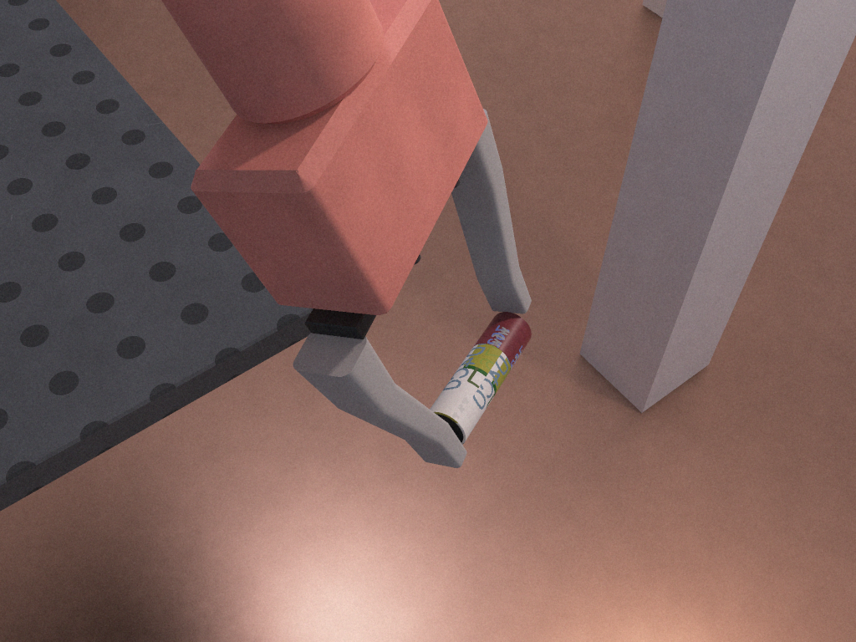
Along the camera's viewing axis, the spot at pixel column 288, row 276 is 274 millimetres out.
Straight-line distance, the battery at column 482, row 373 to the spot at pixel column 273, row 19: 176 millimetres.
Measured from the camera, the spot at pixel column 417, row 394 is 1736 millimetres away.
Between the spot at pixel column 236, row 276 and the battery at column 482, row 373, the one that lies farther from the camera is the spot at pixel column 236, row 276.
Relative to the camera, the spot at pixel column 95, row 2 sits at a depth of 2505 millimetres.
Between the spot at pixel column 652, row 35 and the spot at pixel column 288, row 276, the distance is 2382 millimetres.
